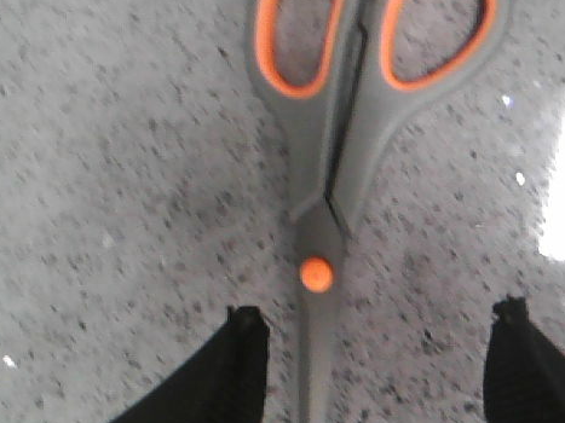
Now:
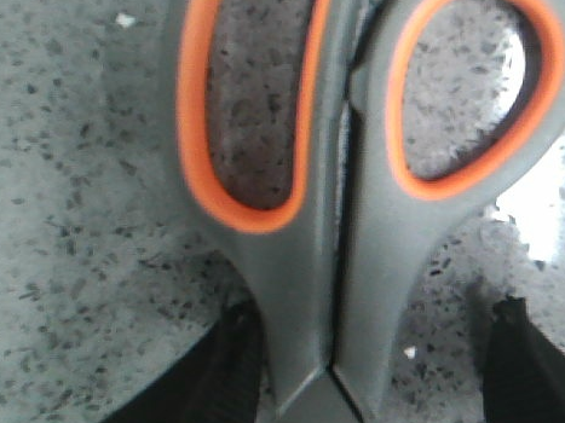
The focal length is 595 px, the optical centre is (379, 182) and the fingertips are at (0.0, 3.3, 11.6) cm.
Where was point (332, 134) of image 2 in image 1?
[348, 41]
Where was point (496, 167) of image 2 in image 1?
[447, 76]
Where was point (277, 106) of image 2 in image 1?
[318, 26]
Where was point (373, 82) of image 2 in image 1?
[377, 8]
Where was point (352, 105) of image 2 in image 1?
[363, 27]
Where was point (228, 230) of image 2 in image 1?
[276, 93]
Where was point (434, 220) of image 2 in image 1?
[404, 105]
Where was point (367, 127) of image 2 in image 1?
[369, 38]
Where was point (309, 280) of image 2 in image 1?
[321, 134]
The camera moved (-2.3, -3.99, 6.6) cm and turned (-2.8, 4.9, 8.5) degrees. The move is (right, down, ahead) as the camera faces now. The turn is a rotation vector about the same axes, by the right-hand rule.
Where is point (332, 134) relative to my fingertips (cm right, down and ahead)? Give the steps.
In image 1: (348, 41)
Lens distortion: small
Without the rotation = (348, 41) rotated by (2.8, -4.9, -8.5) degrees = (273, 19)
Shift in y = 19 - 134 = -115 px
Pixels from centre = 19 - 182 = -163 px
Depth = (focal length * move down - pixels from centre * move ahead) / shift = (595 * (-3.99) - (-163) * 6.6) / (-115) = (-2374.05 - (-1075.8)) / (-115) = -1298.25 / (-115) = 11.3 cm
Right of the camera = (x - centre x) * depth / focal length = (332 - 379) * 11.3 / 595 = -0.9 cm
Down from the camera = (y - centre y) * depth / focal length = (134 - 182) * 11.3 / 595 = -0.9 cm
Offset = (right, down, depth) - fingertips = (-0.9, -0.9, 11.3) - (0.0, 3.3, 11.6) = (-0.9, -4.2, -0.3) cm
Between the fingers? no
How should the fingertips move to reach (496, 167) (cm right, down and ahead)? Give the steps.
In image 1: (447, 76)
Lens distortion: small
Without the rotation = (447, 76) rotated by (2.8, -4.9, -8.5) degrees = (378, 41)
Shift in y = 41 - 167 = -126 px
Pixels from centre = 41 - 182 = -141 px
Depth = (focal length * move down - pixels from centre * move ahead) / shift = (595 * (-3.99) - (-141) * 6.6) / (-126) = (-2374.05 - (-930.6)) / (-126) = -1443.45 / (-126) = 11.5 cm
Right of the camera = (x - centre x) * depth / focal length = (496 - 379) * 11.5 / 595 = 2.3 cm
Down from the camera = (y - centre y) * depth / focal length = (167 - 182) * 11.5 / 595 = -0.3 cm
Offset = (right, down, depth) - fingertips = (2.3, -0.3, 11.5) - (0.0, 3.3, 11.6) = (2.3, -3.6, -0.1) cm
Between the fingers? no
